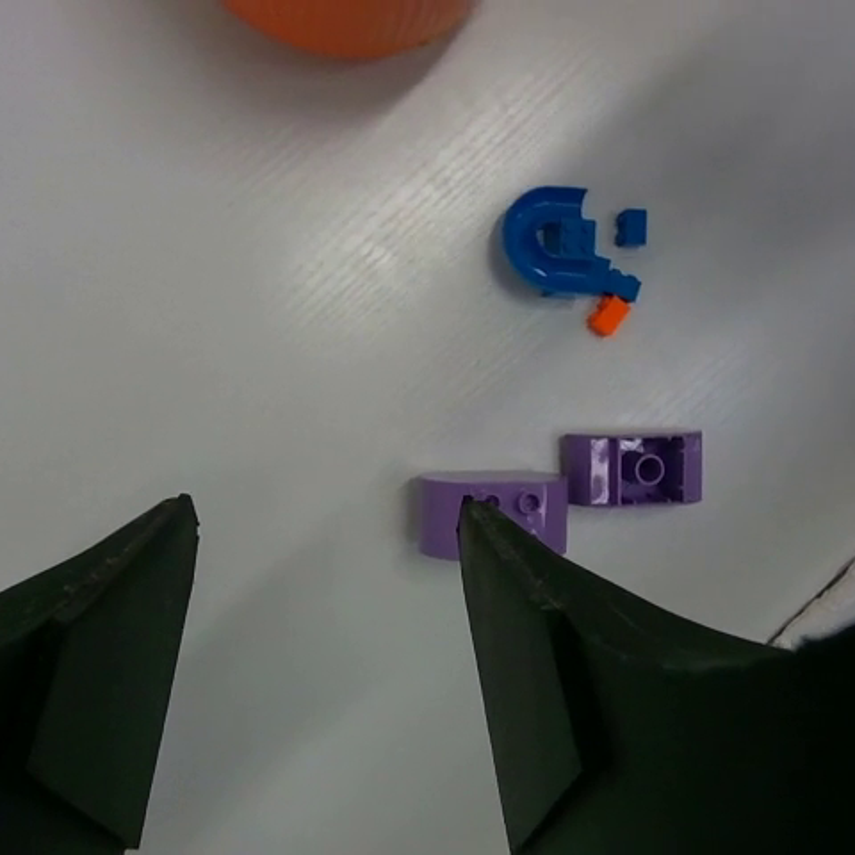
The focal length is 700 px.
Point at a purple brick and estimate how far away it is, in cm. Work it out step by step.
Position in the image: (636, 467)
Endpoints: (564, 471), (701, 467)
Apparent span = sqrt((701 - 564)**2 + (471 - 467)**2) = 137 px
Physical span ~ 5.9 cm
Depth = focal length * physical span / apparent span = 700 * 5.9 / 137 = 30.1 cm
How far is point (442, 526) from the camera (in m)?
0.280
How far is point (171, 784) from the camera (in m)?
0.306
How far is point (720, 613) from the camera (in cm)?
32.9
